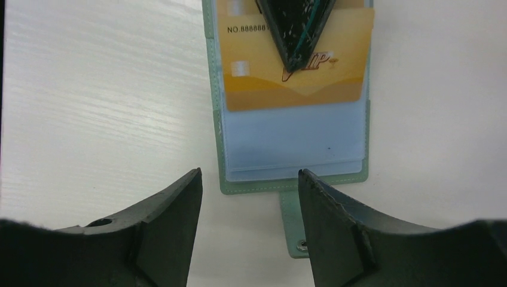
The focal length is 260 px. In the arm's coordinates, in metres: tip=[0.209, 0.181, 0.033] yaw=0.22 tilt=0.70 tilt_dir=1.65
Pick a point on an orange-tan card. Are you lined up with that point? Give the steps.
Orange-tan card: pixel (263, 86)
Where the gripper would land if lowered straight down: (246, 164)
Gap right in the picture ~ 0.010 m
Gap up in the picture ~ 0.049 m
Picture right, in the arm's axes = (cos(yaw), sin(yaw)) = (cos(0.22), sin(0.22)) = (0.976, 0.218)
Picture up, in the arm's axes = (-sin(yaw), cos(yaw)) = (-0.218, 0.976)
Move = gap right * picture right + gap up * picture up = 0.010 * (0.976, 0.218) + 0.049 * (-0.218, 0.976) = (-0.001, 0.050) m
New position = tip + move = (0.209, 0.181) + (-0.001, 0.050) = (0.208, 0.231) m
Length of the move = sqrt((-0.001)**2 + 0.050**2) = 0.050 m
Lined up (within 0.02 m)? 0.050 >= 0.02, so no
